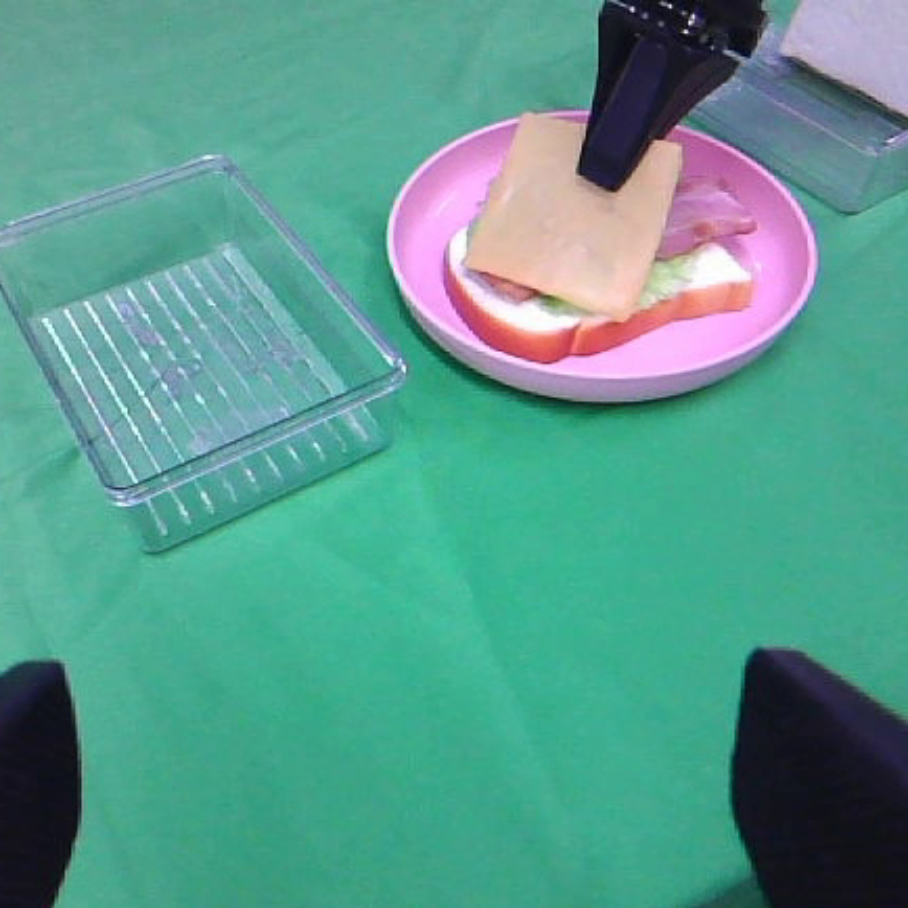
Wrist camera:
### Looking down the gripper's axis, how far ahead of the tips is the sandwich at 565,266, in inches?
15.4 in in the pointing direction.

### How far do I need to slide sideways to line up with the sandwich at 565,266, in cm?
About 8.4 cm to the right, I think.

